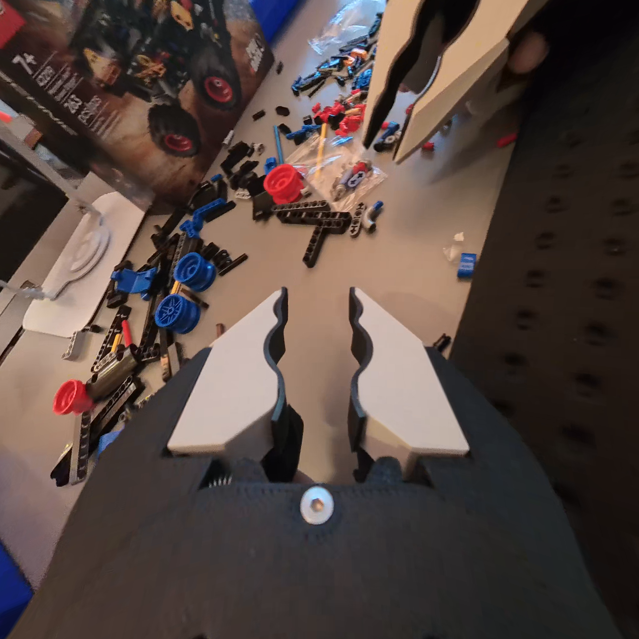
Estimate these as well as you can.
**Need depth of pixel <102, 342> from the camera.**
about 28.0 centimetres

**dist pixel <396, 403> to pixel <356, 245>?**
about 14.8 centimetres

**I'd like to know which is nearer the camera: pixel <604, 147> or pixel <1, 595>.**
pixel <604, 147>

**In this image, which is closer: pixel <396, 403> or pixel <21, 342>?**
pixel <396, 403>

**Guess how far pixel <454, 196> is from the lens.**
about 18.1 centimetres

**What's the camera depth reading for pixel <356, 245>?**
about 19.8 centimetres

